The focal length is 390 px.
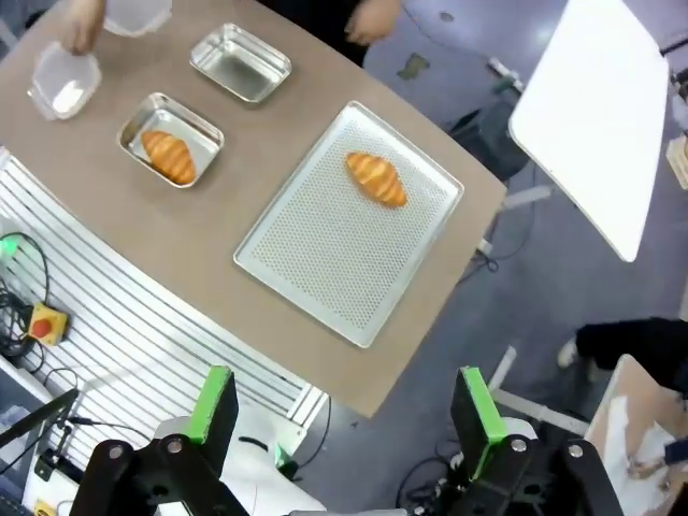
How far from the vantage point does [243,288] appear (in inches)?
27.31

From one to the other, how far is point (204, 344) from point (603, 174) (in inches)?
45.61

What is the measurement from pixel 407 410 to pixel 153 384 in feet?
4.004

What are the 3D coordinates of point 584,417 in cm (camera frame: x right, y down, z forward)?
(147.7, 93.7, 196.3)

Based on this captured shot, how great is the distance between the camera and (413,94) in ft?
5.792

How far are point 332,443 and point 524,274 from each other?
124.5cm

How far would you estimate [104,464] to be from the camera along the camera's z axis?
0.077 meters

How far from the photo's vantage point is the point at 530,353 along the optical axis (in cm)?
185.5

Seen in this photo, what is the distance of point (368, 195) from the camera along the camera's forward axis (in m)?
0.758

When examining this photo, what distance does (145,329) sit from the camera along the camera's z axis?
0.764 metres

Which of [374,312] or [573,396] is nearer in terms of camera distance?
[374,312]

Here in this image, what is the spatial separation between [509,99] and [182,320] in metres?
1.974

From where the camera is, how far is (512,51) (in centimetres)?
195.3

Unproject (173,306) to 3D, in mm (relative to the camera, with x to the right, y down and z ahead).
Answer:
(-369, 88, 781)

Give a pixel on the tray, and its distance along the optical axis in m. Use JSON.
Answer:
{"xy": [324, 247], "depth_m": 0.732}

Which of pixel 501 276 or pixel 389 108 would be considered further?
pixel 501 276

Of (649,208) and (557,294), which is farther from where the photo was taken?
(649,208)

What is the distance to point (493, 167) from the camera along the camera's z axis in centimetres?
140.9
